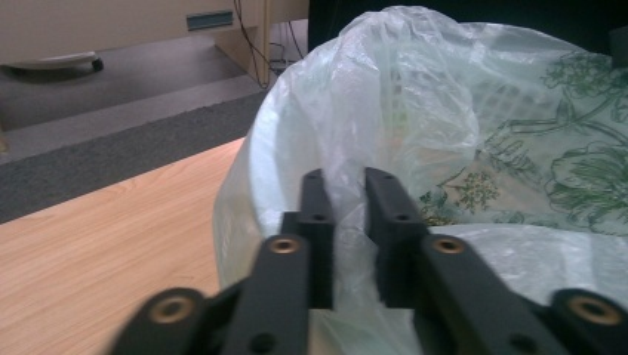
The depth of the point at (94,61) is 152 cm.
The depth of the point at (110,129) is 127 cm.
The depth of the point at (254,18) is 141 cm.
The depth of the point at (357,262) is 9 cm.
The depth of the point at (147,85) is 151 cm.
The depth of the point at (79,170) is 111 cm.
